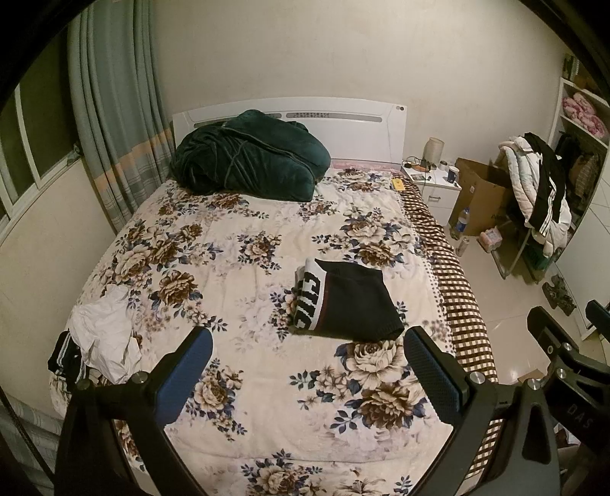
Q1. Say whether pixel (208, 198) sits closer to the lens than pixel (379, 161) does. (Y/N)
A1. Y.

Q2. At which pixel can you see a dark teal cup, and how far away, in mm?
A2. Not in the image.

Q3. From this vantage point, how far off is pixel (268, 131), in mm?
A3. 1191 mm.

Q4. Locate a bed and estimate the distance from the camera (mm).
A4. (248, 237), 937 mm

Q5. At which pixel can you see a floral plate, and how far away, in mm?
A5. Can't see any floral plate.

